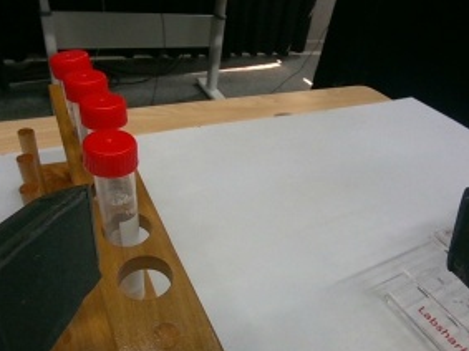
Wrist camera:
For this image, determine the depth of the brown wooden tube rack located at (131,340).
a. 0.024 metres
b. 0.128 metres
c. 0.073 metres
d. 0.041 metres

b

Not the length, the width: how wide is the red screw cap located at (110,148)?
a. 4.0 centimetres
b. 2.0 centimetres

b

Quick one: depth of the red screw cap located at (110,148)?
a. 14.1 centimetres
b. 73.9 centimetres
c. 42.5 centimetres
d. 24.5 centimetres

a

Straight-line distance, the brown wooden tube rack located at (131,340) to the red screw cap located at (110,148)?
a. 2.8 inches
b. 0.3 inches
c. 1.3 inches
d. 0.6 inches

a

